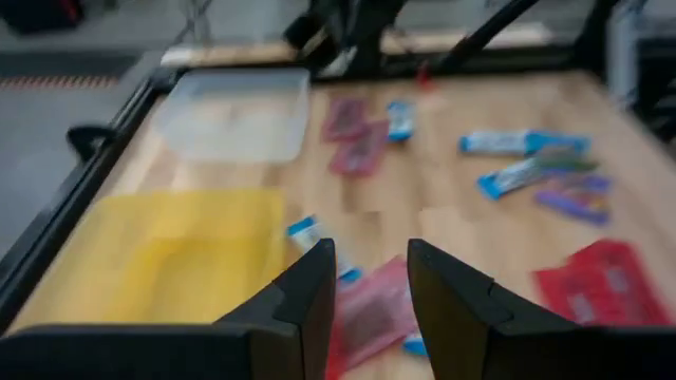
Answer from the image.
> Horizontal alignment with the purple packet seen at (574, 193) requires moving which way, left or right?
right
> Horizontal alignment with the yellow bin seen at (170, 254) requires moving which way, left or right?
left
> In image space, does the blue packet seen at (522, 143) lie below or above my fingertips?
above
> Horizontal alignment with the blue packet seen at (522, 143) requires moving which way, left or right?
right
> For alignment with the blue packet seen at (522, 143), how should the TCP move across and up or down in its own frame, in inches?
right 8.6 in and down 1.3 in
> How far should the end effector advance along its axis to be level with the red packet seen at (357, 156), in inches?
13.3 in
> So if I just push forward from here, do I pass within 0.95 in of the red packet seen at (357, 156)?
no
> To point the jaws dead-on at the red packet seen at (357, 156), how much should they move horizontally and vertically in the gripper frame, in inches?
right 0.4 in and down 2.0 in
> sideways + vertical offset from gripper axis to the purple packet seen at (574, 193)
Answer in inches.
right 9.7 in and down 2.9 in
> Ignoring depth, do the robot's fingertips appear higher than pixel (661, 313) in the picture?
yes
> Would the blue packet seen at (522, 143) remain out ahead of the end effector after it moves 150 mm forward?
yes
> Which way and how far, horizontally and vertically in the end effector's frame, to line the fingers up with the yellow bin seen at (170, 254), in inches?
left 7.6 in and down 5.1 in
